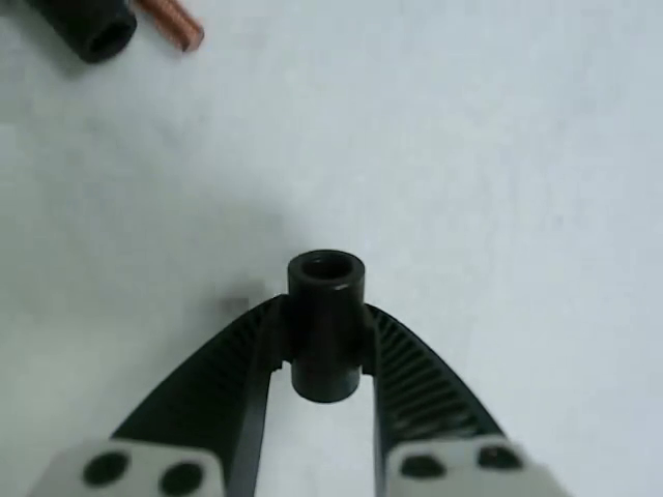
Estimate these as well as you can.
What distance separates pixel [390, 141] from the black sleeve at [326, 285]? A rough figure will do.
6 cm
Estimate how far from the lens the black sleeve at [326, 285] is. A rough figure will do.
11 cm
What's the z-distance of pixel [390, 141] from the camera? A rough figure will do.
15 cm
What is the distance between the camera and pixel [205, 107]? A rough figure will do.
14 cm
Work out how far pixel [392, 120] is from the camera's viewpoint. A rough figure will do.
15 cm
